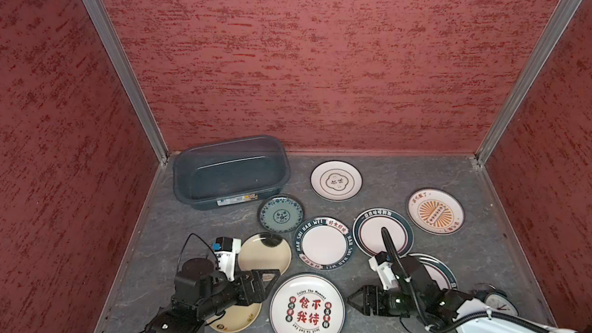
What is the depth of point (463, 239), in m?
1.030
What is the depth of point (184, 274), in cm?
59.7
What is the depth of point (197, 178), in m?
1.170
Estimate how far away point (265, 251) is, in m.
0.985
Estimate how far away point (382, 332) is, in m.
0.843
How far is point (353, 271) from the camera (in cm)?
95.5
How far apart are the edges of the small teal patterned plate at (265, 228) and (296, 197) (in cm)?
14.6
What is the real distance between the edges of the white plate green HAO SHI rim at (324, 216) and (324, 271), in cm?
17.8
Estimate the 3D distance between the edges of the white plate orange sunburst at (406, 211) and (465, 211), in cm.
19.3
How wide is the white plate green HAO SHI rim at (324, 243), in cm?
18.4
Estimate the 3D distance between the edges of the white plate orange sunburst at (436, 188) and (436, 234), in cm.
16.9
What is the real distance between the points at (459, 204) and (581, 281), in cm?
36.5
